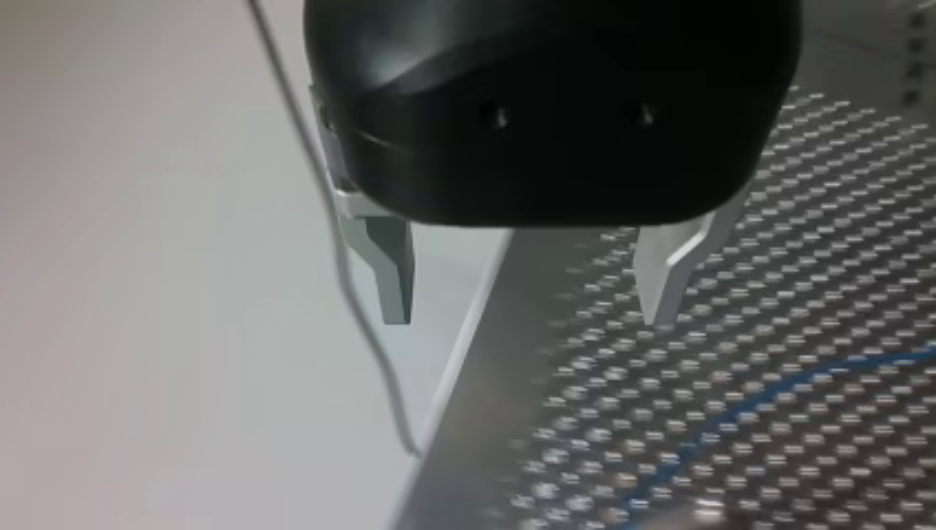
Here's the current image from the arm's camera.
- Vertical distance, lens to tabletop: 38.3 cm
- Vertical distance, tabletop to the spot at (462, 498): 0.0 cm
